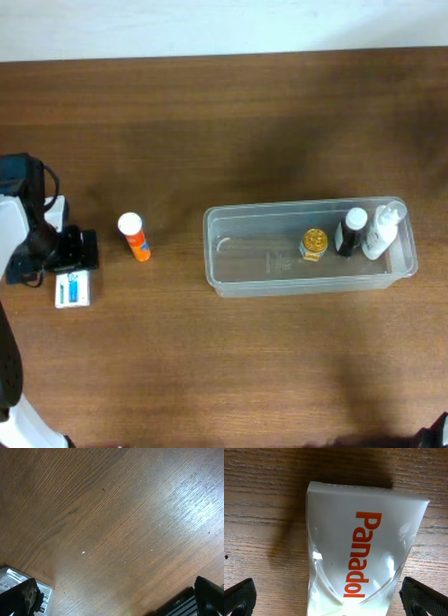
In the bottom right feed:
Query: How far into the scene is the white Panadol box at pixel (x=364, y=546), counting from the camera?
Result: Roughly 7.4 cm
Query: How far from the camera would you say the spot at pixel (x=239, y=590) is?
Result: Roughly 7.7 cm
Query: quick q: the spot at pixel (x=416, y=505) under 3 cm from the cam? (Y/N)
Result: N
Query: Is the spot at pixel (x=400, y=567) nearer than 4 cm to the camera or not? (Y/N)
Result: N
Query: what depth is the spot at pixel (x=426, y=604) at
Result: Roughly 7.4 cm
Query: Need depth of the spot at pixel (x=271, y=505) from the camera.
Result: Roughly 9.0 cm
